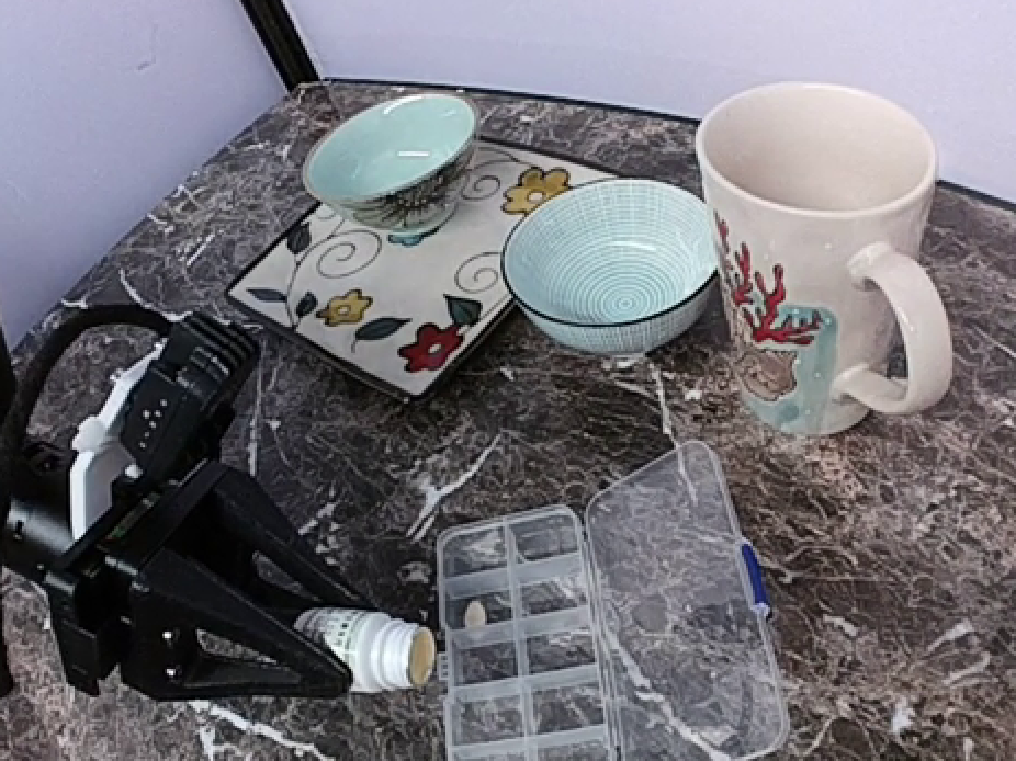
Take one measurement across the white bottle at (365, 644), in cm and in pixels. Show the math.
Actual span ≈ 2.9 cm
Opposite edges: (365, 610), (365, 691)
Span in pixels = 691 − 610 = 81 px
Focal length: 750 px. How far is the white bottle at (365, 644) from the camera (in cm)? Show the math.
Distance = focal length × actual span ÷ span in pixels = 750 × 2.9 ÷ 81 = 26.9 cm
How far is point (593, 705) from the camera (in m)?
0.29
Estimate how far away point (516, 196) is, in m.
0.48
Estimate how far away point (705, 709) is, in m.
0.27
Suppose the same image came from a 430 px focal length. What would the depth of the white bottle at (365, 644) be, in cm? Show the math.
Distance = focal length × actual span ÷ span in pixels = 430 × 2.9 ÷ 81 = 15.4 cm
